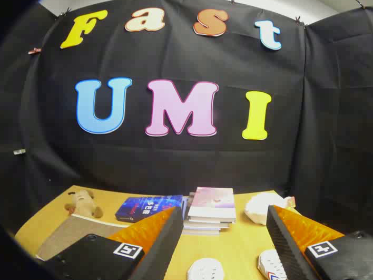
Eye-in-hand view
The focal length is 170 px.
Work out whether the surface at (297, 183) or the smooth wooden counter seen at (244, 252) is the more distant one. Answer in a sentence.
Of the pair the surface at (297, 183) and the smooth wooden counter seen at (244, 252), the one farther out is the surface at (297, 183).
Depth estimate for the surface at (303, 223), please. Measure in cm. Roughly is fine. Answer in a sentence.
The camera sees the surface at (303, 223) at a depth of 9 cm.
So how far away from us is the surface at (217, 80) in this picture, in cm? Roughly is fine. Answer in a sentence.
The estimated depth of the surface at (217, 80) from the camera is 83 cm.
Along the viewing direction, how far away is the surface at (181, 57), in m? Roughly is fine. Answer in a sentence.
The camera sees the surface at (181, 57) at a depth of 0.80 m.
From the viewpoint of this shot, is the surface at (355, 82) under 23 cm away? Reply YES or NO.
NO.
